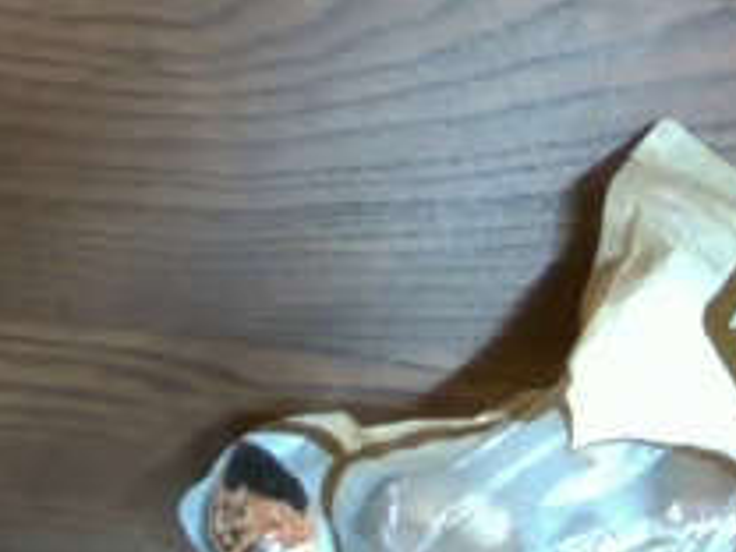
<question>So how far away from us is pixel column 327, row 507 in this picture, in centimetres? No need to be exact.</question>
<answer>33 cm.</answer>
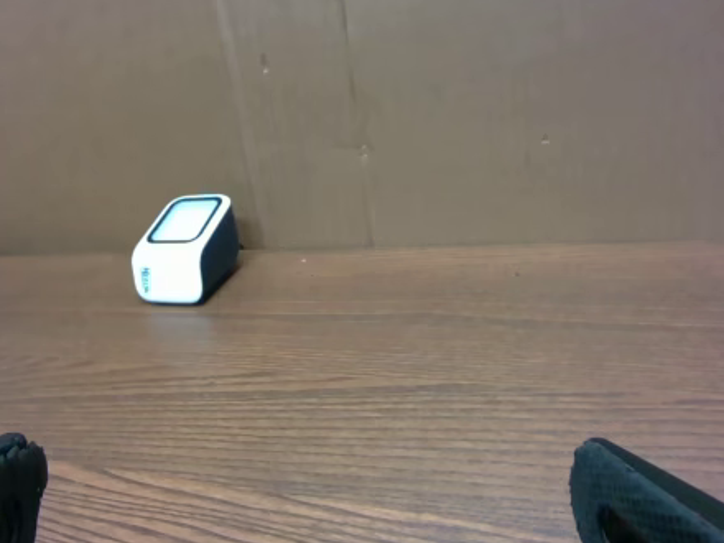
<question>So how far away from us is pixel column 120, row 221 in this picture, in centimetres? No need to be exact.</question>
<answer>75 cm.</answer>
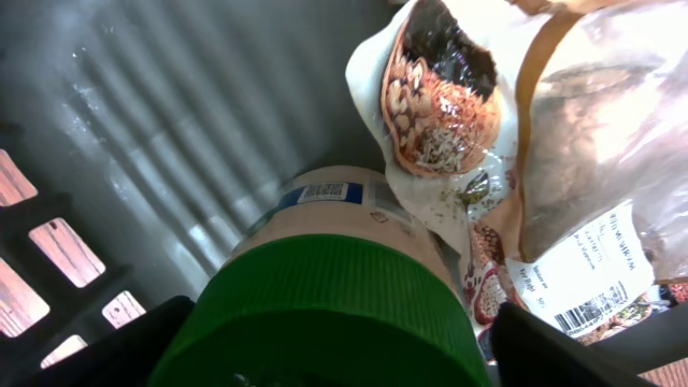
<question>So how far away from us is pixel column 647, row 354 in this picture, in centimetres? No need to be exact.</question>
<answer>13 cm.</answer>
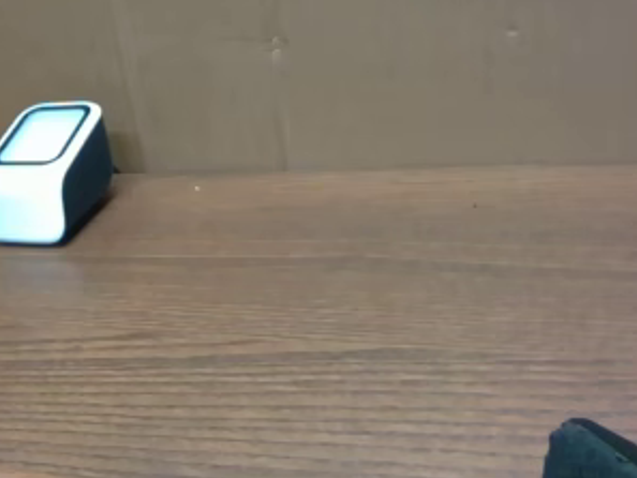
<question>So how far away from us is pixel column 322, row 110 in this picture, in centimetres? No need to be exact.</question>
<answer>63 cm.</answer>
